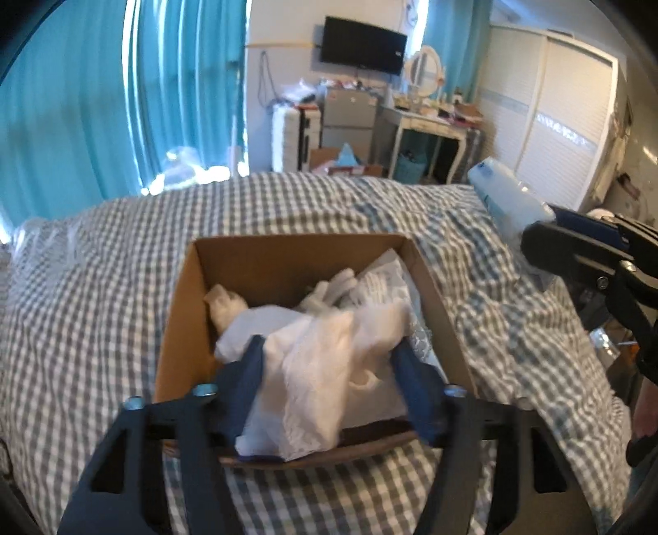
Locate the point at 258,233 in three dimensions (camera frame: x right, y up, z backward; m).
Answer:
(-0.099, 0.064, -0.358)

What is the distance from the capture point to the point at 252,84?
1.465m

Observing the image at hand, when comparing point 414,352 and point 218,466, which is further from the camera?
point 414,352

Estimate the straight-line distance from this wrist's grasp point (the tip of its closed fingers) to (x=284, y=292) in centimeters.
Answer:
15.8

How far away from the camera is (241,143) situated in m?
1.832

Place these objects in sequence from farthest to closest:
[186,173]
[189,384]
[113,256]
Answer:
[186,173]
[113,256]
[189,384]

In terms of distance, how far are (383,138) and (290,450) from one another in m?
2.226

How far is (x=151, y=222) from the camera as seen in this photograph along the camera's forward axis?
0.361m

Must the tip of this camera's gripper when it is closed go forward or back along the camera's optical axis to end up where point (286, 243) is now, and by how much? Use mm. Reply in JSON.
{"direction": "forward", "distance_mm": 103}

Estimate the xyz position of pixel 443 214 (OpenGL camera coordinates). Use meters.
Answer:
(0.218, 0.116, -0.425)

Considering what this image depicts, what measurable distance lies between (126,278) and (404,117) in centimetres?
198.0

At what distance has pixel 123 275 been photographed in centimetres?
28.6

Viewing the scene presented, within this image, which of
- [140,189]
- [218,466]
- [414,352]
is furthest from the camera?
[140,189]

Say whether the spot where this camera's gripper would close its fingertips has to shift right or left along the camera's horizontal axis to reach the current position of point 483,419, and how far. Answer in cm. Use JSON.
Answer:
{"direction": "right", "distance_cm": 4.9}

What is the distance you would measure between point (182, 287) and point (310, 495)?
0.212 metres

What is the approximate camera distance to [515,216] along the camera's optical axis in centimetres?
8.1

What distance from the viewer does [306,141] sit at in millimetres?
1570

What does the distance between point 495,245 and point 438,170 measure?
231.1 centimetres

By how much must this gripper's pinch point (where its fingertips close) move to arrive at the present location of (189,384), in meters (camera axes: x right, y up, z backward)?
(-0.109, -0.051, -0.038)

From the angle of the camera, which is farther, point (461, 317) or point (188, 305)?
point (461, 317)

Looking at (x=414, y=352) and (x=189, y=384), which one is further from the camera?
(x=189, y=384)

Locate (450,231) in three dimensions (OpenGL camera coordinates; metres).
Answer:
(0.219, 0.081, -0.407)

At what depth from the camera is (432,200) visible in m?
0.535

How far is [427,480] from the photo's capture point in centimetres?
17.9

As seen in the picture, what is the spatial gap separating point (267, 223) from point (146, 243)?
20.9 centimetres

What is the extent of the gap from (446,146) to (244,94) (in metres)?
1.870

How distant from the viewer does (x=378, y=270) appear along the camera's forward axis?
25.8 centimetres
